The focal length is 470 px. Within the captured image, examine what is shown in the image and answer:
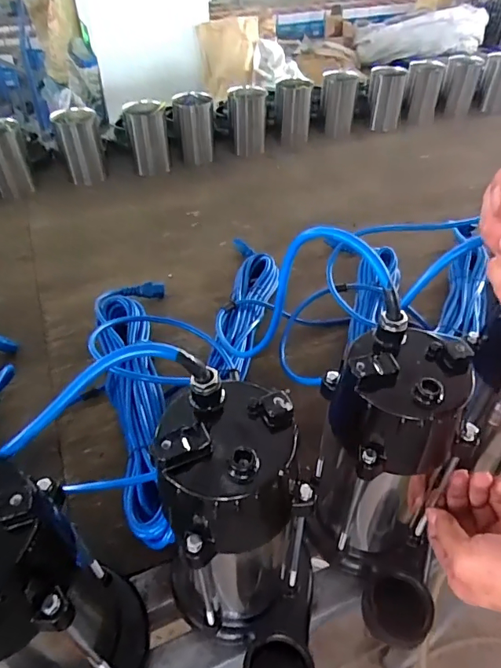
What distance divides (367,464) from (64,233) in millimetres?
794

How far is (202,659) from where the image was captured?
1.289 ft

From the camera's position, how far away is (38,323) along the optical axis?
0.708 meters

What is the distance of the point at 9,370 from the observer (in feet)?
1.824

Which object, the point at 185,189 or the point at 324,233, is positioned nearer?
the point at 324,233

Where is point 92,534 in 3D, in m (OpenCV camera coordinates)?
(-0.164, 0.207, 0.481)

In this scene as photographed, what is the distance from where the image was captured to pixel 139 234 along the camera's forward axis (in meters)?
0.902

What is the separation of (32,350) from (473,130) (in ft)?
4.205

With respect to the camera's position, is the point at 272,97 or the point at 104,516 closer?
the point at 104,516

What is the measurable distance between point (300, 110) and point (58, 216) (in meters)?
0.651

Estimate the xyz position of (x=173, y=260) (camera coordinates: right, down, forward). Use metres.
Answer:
(-0.139, -0.132, 0.835)

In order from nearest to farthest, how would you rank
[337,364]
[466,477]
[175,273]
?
[466,477], [337,364], [175,273]

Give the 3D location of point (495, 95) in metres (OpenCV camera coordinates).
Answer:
(0.791, -0.770, 1.503)

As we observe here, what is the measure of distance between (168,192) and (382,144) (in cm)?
56.8

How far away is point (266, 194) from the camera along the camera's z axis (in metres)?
1.032

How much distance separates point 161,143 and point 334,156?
16.77 inches

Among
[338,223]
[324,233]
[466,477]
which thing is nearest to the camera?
[324,233]

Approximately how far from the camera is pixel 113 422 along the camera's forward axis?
1.818 ft

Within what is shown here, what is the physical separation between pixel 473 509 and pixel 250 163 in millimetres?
920

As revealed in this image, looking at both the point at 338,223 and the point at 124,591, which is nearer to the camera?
the point at 124,591

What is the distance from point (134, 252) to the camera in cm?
85.9

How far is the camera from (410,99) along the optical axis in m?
1.357

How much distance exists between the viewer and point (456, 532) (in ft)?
1.150
